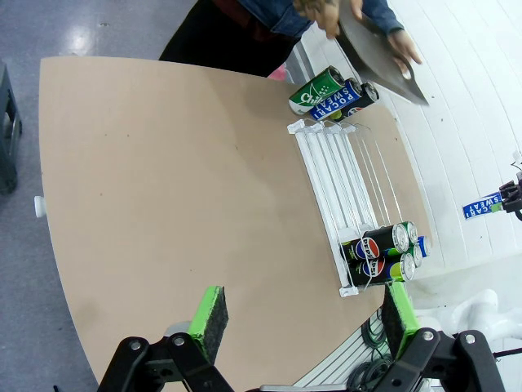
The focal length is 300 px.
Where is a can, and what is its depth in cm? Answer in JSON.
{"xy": [329, 82], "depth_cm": 55.1}
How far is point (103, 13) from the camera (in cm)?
134.2
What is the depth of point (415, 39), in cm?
163.0
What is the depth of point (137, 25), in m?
1.478
